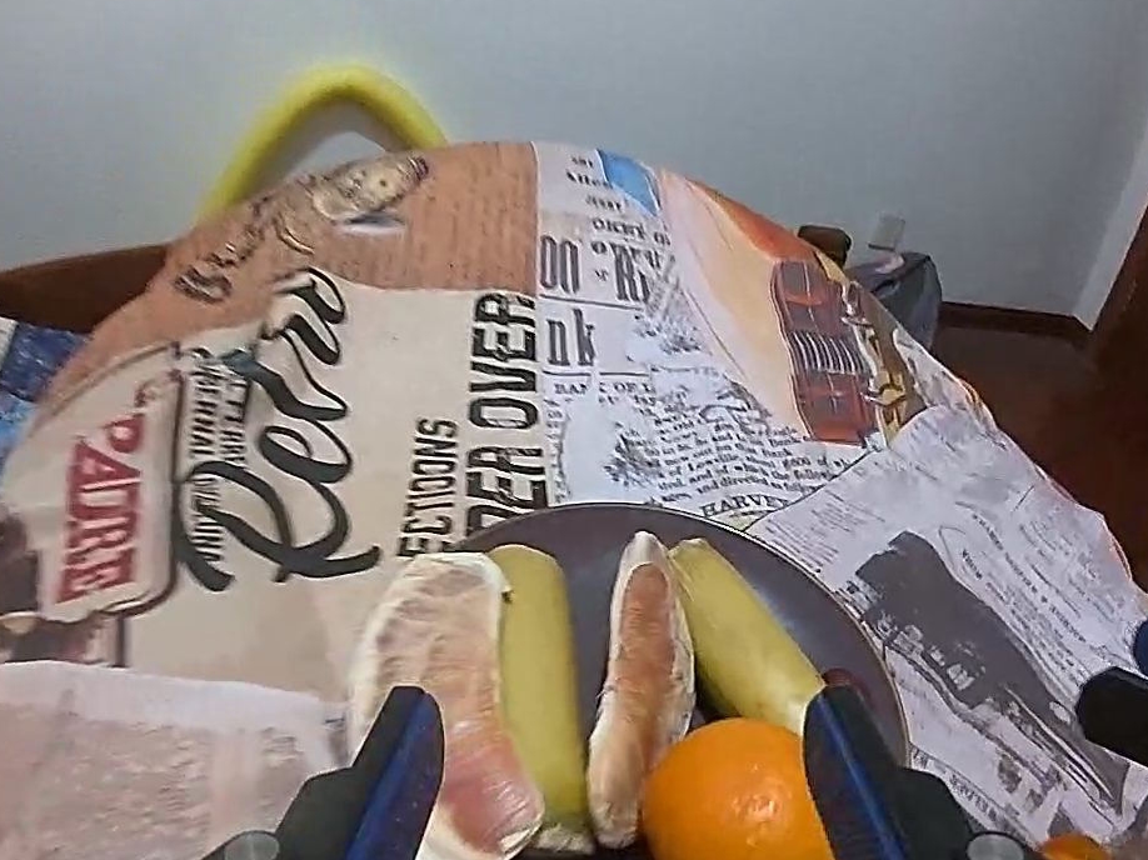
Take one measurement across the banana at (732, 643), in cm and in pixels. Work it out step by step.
True size: about 3.4 cm
Edges: (697, 671), (772, 613)
Size in pixels = sqrt((772 - 697)^2 + (671 - 613)^2) = 95 px
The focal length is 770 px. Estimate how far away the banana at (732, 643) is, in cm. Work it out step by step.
Distance = focal length * true size / size in pixels = 770 * 3.4 / 95 = 27.6 cm
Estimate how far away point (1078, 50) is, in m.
1.463
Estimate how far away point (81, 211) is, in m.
1.121
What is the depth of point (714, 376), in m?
0.488
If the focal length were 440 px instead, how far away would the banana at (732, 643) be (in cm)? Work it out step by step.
Distance = focal length * true size / size in pixels = 440 * 3.4 / 95 = 15.7 cm
